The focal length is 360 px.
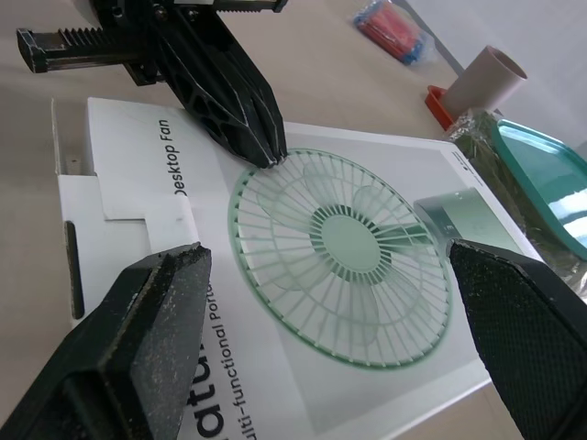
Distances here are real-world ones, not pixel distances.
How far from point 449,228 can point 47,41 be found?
20.5 cm

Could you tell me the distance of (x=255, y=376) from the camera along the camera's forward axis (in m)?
0.106

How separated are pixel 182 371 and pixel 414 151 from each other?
0.208 metres

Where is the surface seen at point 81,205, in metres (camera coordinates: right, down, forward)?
(-0.069, -0.006, 0.113)

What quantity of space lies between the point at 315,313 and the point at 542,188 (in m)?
0.313

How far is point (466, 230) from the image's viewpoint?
0.682 ft

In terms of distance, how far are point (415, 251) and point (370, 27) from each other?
1.634 feet

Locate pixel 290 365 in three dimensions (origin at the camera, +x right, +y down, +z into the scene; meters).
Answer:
(-0.002, 0.045, 0.113)

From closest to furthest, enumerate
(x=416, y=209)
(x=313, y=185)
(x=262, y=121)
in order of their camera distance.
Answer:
(x=262, y=121)
(x=313, y=185)
(x=416, y=209)

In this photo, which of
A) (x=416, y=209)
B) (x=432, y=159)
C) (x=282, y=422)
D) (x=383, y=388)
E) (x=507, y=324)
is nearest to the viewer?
(x=507, y=324)

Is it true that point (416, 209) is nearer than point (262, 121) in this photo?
No

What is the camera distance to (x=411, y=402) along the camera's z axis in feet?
0.407

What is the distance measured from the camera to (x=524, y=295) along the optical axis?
70 mm

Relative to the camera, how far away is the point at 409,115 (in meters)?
0.468

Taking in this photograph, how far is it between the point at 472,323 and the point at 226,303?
72 mm

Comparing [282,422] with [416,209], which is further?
[416,209]

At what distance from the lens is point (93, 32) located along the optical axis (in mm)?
141

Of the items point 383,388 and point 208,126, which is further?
point 208,126

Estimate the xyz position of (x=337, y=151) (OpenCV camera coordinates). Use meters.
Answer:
(0.023, -0.039, 0.196)

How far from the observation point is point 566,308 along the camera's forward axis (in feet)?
0.208

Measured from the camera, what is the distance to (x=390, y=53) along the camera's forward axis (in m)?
0.566

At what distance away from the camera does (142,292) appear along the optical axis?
0.066 m

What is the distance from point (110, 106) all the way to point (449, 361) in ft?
0.556
